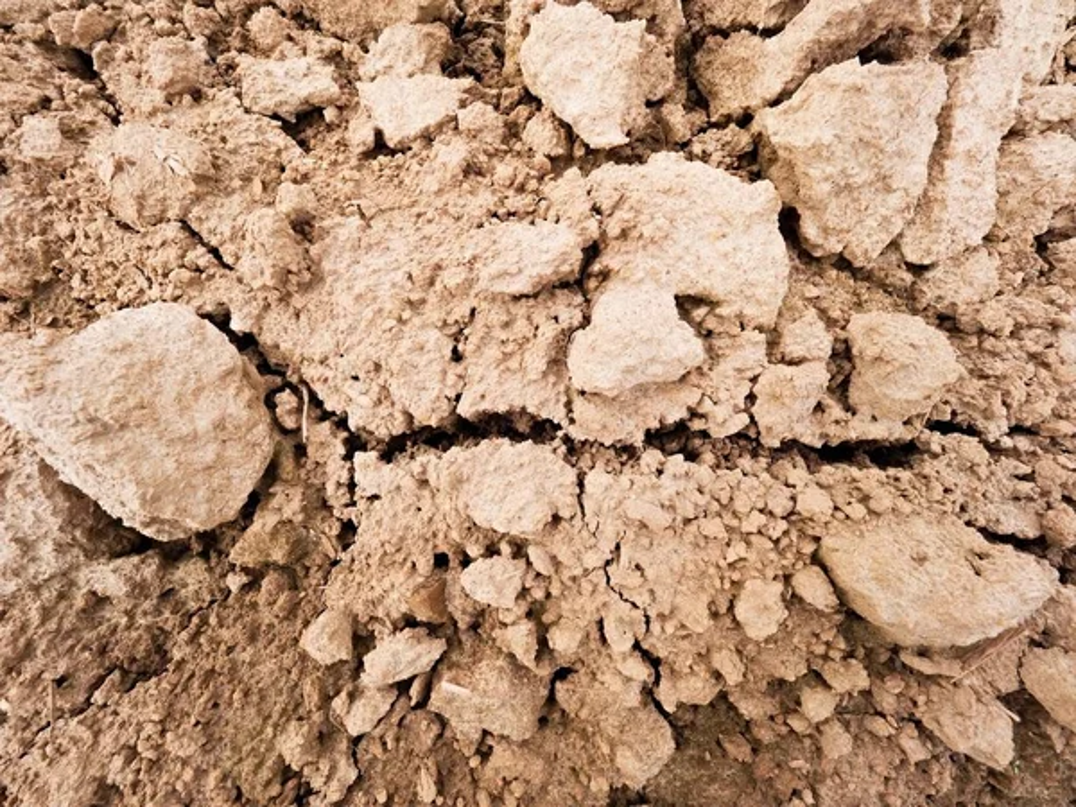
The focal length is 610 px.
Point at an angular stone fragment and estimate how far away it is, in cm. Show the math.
Position in the image: (933, 580)
Edge pixels: (820, 558), (1046, 599)
Size in the image = √((1046 - 820)² + (599 - 558)²) = 230 px
True size ≈ 7.5 cm
Distance from the camera = focal length · true size / size in the image = 610 · 7.5 / 230 = 19.9 cm
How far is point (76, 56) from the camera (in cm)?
25.9
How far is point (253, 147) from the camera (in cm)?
24.7
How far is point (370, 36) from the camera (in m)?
0.26
